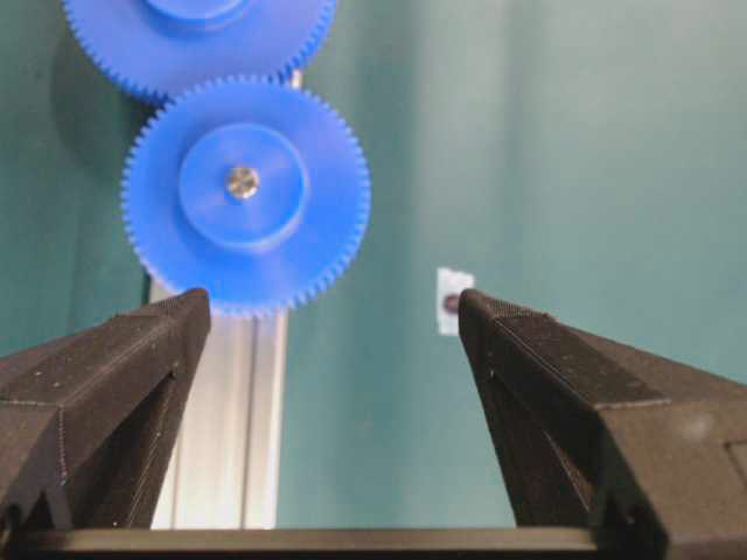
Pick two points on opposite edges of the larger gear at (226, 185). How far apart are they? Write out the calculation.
Real size ≈ 9.9 cm
Endpoints: (135, 142), (358, 247)
Size in pixels = √((358 − 135)² + (247 − 142)²) = 246 px
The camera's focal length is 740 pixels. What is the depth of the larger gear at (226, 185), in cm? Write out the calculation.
Depth = focal length × real size ÷ size in pixels = 740 × 9.9 ÷ 246 = 29.8 cm
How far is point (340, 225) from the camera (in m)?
0.29
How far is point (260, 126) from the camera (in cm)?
29.9
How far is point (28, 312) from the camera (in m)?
0.35
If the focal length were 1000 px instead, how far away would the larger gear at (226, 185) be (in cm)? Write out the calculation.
Depth = focal length × real size ÷ size in pixels = 1000 × 9.9 ÷ 246 = 40.2 cm
